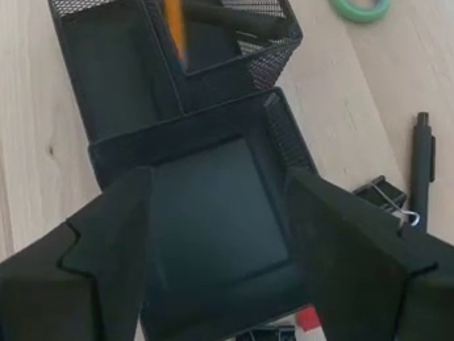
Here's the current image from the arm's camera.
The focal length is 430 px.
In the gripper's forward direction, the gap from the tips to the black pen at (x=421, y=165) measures 5.3 in.
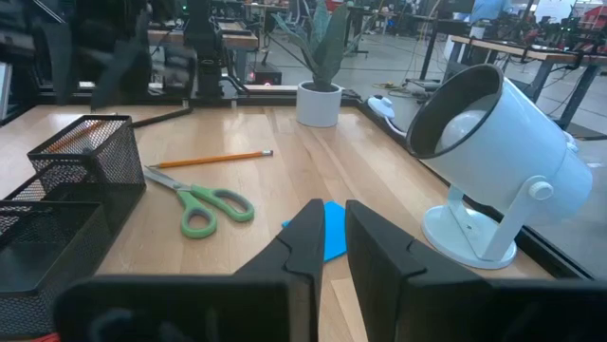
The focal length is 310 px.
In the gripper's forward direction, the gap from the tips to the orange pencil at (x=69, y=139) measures 7.9 in.
